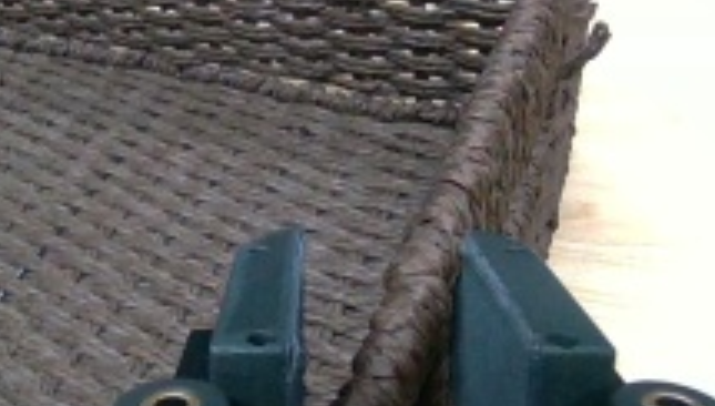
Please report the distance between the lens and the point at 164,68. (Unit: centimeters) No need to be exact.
~36 cm
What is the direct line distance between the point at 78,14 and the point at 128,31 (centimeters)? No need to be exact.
~3 cm
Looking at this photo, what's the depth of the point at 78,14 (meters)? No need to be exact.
~0.36 m
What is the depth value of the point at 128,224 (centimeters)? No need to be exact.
~28 cm
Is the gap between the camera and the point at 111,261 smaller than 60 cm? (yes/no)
yes
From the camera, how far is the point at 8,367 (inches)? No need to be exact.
~9 in
